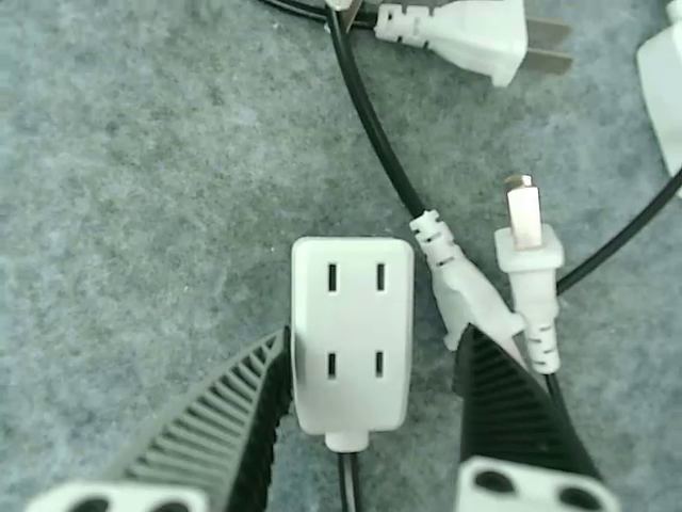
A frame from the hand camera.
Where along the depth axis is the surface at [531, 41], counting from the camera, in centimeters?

Roughly 11.1 centimeters.

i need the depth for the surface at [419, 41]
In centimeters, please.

Roughly 10.9 centimeters.

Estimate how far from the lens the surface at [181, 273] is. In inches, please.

Roughly 4.8 inches.

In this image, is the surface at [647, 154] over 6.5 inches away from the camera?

No.

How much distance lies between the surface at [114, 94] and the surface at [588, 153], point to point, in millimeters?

Roughly 114 millimeters.

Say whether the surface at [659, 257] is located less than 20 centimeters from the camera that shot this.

Yes.

